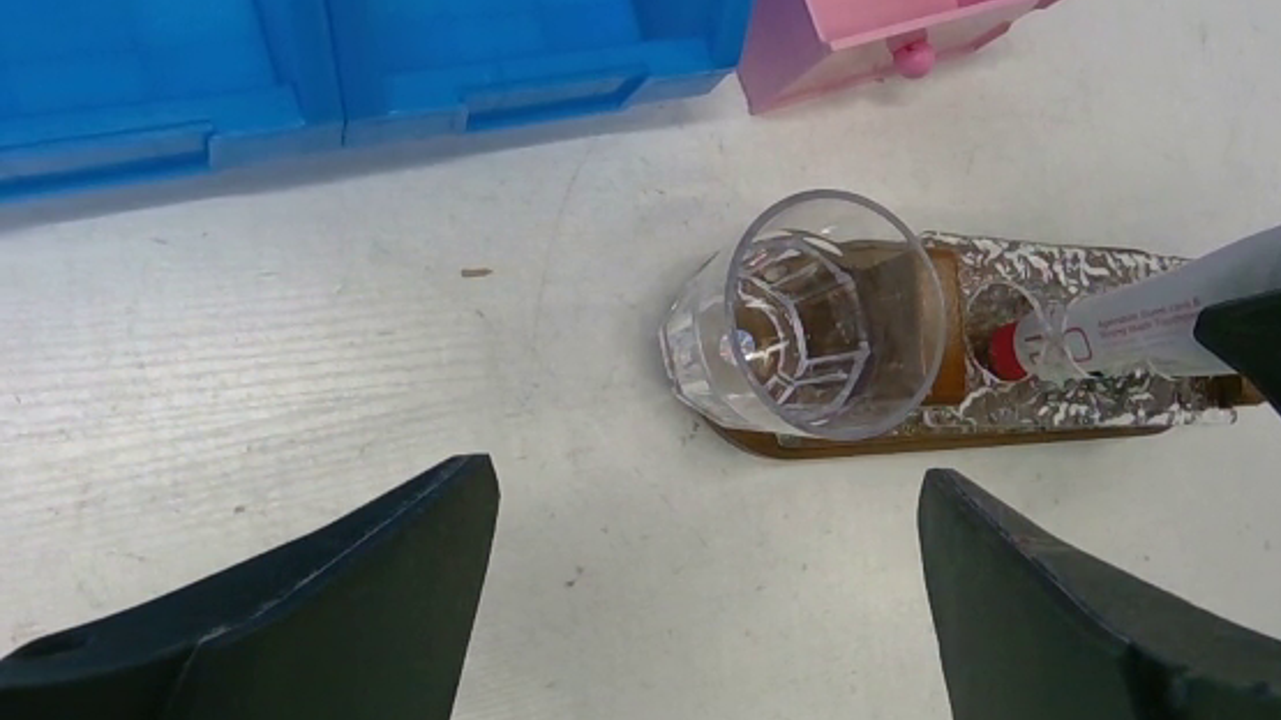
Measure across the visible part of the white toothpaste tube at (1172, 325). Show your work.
Actual span ≈ 3.8 cm
Edges: (1156, 279), (1190, 374)
Span in pixels = √((1190 - 1156)² + (374 - 279)²) = 101 px
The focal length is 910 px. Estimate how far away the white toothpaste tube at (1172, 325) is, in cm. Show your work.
Depth = focal length × actual span / span in pixels = 910 × 3.8 / 101 = 34.2 cm
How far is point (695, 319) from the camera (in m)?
0.322
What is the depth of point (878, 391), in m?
0.325
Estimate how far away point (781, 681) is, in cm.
40.4
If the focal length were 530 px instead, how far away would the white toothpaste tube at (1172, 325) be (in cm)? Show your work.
Depth = focal length × actual span / span in pixels = 530 × 3.8 / 101 = 19.9 cm
